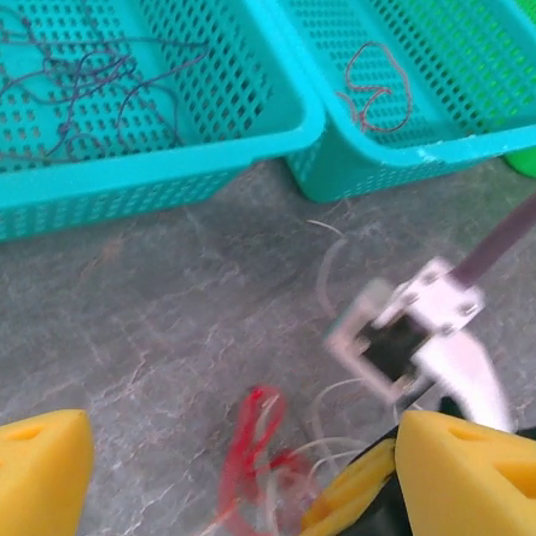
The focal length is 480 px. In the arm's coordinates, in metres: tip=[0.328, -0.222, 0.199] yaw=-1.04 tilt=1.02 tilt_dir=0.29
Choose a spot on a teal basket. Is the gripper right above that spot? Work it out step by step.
Teal basket: pixel (245, 108)
Where the gripper would land: (122, 492)
Offset right in the picture ≈ 0.043 m
Offset up in the picture ≈ 0.222 m
Picture right, in the arm's axes = (cos(yaw), sin(yaw)) = (cos(-1.04), sin(-1.04)) = (0.506, -0.862)
Picture up, in the arm's axes = (-sin(yaw), cos(yaw)) = (0.862, 0.506)
Move = offset right · picture right + offset up · picture up = 0.043 · (0.506, -0.862) + 0.222 · (0.862, 0.506) = (0.213, 0.075) m
New position = tip + move = (0.328, -0.222) + (0.213, 0.075) = (0.541, -0.147) m
Length of the move = √(0.213² + 0.075²) = 0.226 m
Lined up (within 0.02 m)? 0.226 ≥ 0.02, so no
